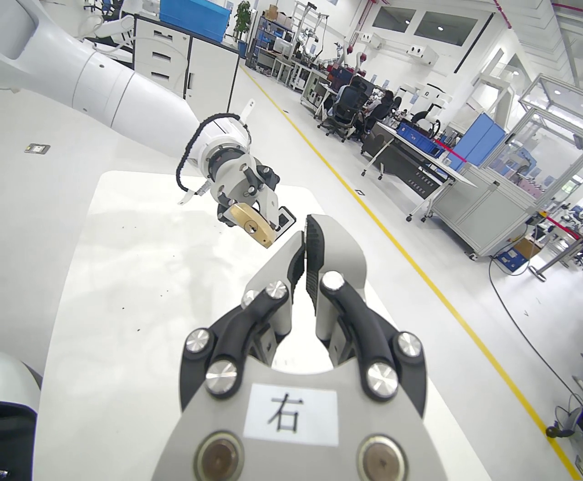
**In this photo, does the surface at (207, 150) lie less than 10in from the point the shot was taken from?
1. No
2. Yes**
1.

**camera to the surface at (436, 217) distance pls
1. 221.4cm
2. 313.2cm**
2.

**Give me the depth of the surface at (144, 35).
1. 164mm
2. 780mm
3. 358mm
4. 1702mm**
4.

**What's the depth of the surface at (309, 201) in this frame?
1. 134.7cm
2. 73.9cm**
2.

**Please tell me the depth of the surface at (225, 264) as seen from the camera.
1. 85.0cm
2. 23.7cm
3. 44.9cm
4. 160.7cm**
3.

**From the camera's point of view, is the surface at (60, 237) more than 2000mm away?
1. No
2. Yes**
1.

